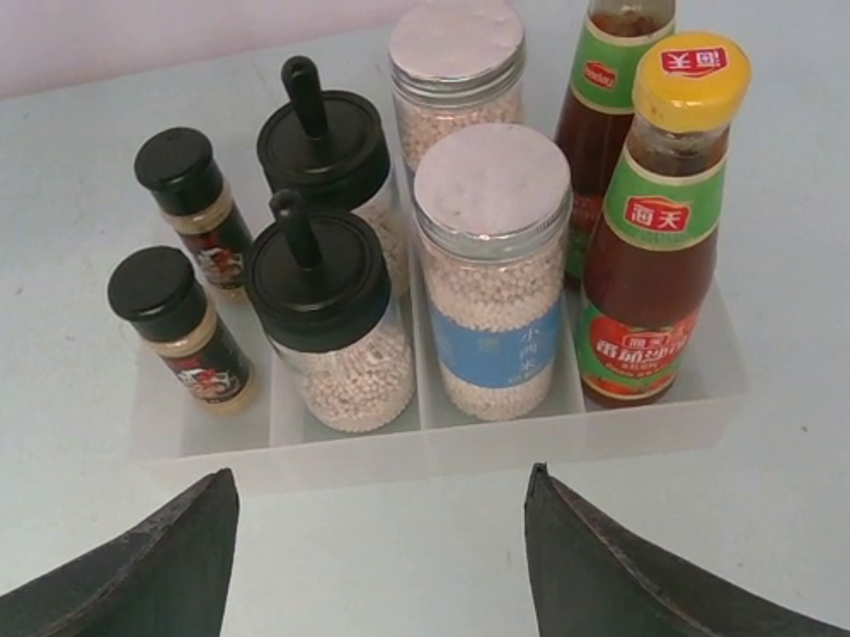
Is the black-lidded jar at column 160, row 302 less than 90 mm from where the fingers end?
A. Yes B. No
Answer:
B
In the direction the gripper is pointing, how far off is the small jar at column 493, row 177?
A. 95 mm B. 60 mm C. 243 mm D. 152 mm
Answer:
D
Do we move right or left to line up with the small jar at column 493, row 177?
A. right B. left
Answer:
A
